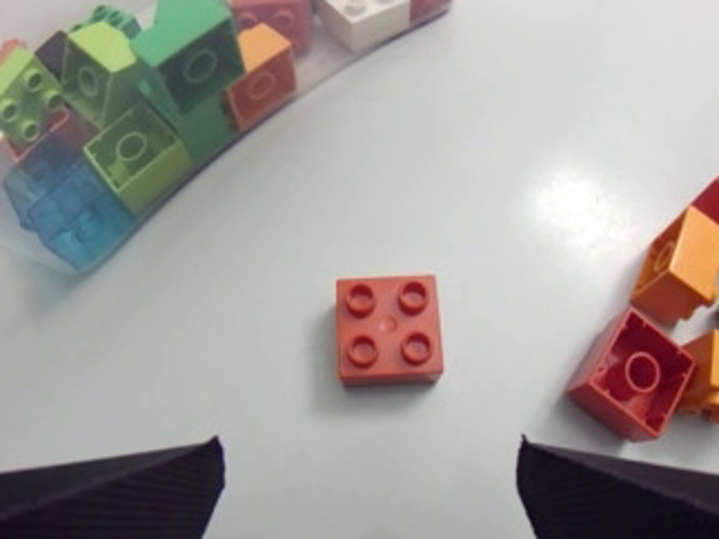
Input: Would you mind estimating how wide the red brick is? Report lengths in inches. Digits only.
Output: 1.3
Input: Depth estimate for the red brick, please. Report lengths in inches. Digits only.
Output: 6.0
